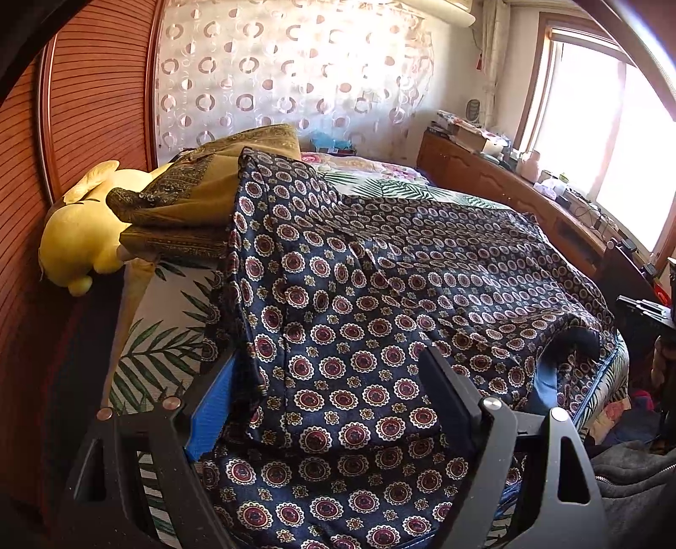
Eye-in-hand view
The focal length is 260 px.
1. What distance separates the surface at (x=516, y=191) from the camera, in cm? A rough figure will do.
123
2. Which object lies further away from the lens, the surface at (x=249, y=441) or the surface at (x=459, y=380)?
surface at (x=249, y=441)
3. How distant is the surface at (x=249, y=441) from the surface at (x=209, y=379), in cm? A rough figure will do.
5
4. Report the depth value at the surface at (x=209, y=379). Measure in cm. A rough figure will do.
8
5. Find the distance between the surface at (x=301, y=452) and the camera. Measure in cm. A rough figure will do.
11
